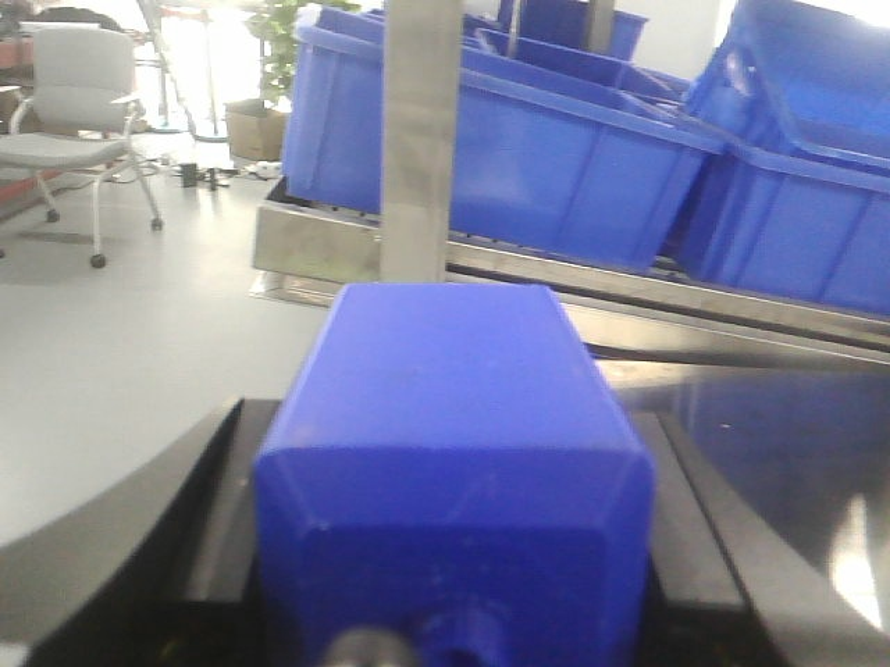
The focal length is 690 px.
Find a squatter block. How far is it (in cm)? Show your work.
Pixel: (445, 418)
Opposite edges: (255, 475), (652, 475)
Size in pixels = 652 - 255 = 397 px
Physical size: about 4.3 cm
Distance = focal length * physical size / size in pixels = 690 * 4.3 / 397 = 7.5 cm
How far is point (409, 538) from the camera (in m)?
0.072
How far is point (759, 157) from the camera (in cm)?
70.4
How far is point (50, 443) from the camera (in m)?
1.622
